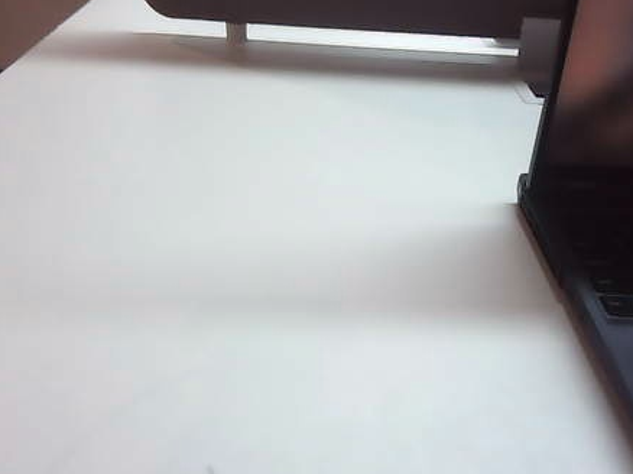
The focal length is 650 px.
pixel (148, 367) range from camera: 31.7 centimeters
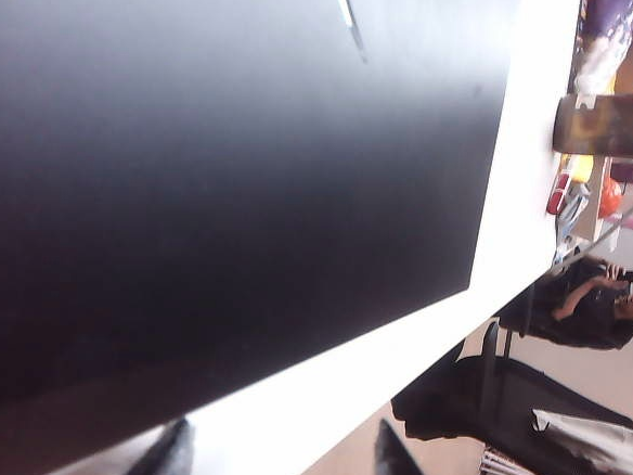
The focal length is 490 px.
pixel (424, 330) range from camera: 28.1 centimeters
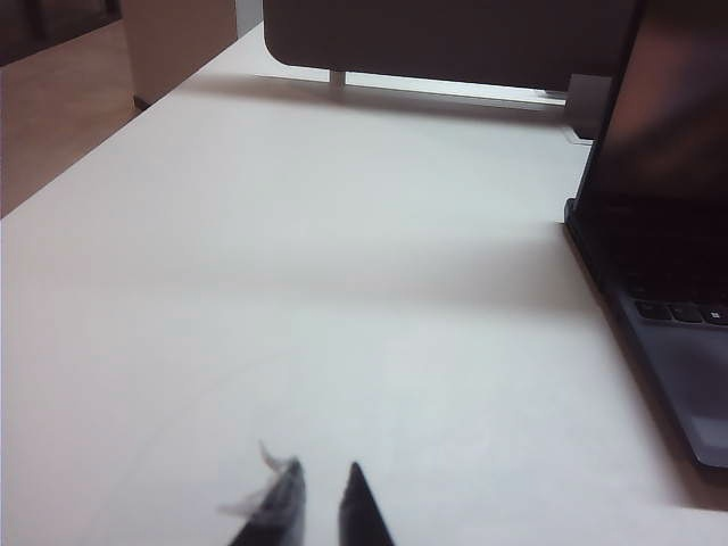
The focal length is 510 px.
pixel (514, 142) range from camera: 60.7 centimeters
